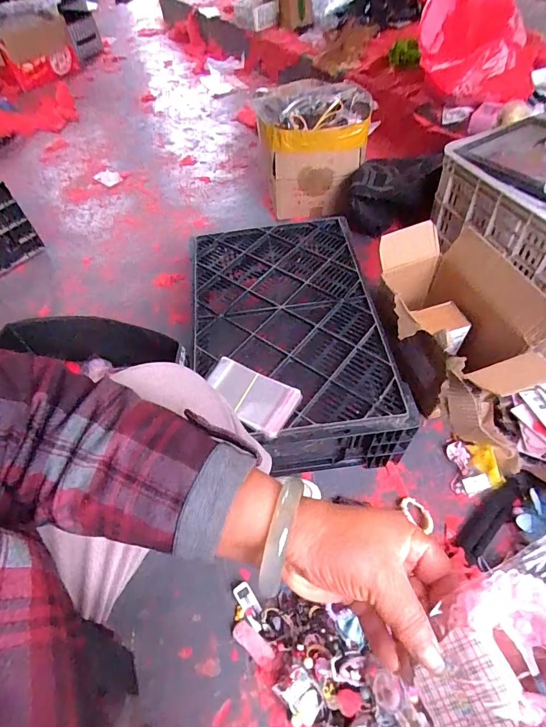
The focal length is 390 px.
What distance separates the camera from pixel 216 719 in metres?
0.587

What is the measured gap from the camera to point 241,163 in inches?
58.77

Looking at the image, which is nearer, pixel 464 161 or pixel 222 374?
pixel 222 374

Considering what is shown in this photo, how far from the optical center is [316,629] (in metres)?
0.610

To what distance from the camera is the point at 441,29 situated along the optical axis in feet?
3.489

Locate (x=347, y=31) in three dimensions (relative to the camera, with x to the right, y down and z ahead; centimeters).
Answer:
(29.9, -133.9, 158.5)

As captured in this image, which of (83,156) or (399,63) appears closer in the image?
(399,63)

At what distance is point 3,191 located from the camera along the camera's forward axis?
1173 millimetres

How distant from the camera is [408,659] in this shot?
0.234 metres

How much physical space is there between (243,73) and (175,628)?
240.8cm

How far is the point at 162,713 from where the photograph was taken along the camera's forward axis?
59.0 centimetres

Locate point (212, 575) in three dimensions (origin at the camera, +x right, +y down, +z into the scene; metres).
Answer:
(-0.106, 0.375, 0.694)

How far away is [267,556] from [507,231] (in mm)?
895

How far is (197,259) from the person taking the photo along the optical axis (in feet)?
3.057

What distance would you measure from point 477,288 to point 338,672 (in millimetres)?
722

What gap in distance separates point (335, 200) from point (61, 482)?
3.774ft

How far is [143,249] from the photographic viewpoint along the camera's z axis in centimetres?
127.7

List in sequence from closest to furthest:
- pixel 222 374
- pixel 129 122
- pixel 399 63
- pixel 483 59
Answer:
pixel 222 374 → pixel 483 59 → pixel 399 63 → pixel 129 122

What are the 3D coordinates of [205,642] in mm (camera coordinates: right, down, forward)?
(-110, 456, 642)

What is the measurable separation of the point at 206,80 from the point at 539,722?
2.815 metres

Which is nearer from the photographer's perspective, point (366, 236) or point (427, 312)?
point (427, 312)

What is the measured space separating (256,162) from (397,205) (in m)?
0.625

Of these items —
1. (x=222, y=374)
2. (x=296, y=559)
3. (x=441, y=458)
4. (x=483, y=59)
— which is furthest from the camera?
(x=483, y=59)
